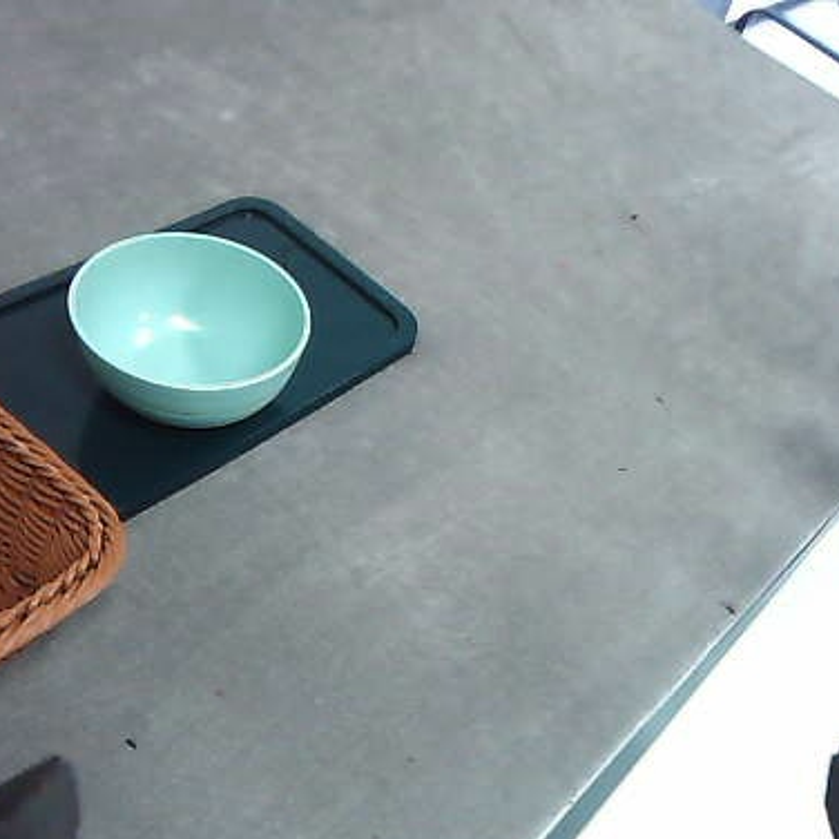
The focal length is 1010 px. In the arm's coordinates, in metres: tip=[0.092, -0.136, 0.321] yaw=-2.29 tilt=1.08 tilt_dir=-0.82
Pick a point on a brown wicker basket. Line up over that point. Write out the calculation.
Brown wicker basket: at (21, 541)
Spot straight below the gripper: below the picture
Offset right in the picture: about -0.150 m
Offset up in the picture: about 0.240 m
Picture right, in the arm's axes = (cos(yaw), sin(yaw)) = (cos(-2.29), sin(-2.29)) = (-0.659, -0.752)
Picture up, in the arm's axes = (-sin(yaw), cos(yaw)) = (0.752, -0.659)
Move = offset right * picture right + offset up * picture up = -0.150 * (-0.659, -0.752) + 0.240 * (0.752, -0.659) = (0.279, -0.045) m
Target = tip + move = (0.092, -0.136) + (0.279, -0.045) = (0.371, -0.181) m
Length of the move = sqrt(0.279^2 + (-0.045)^2) = 0.283 m
Lined up before the move (within 0.02 m)? 0.283 >= 0.02, so no
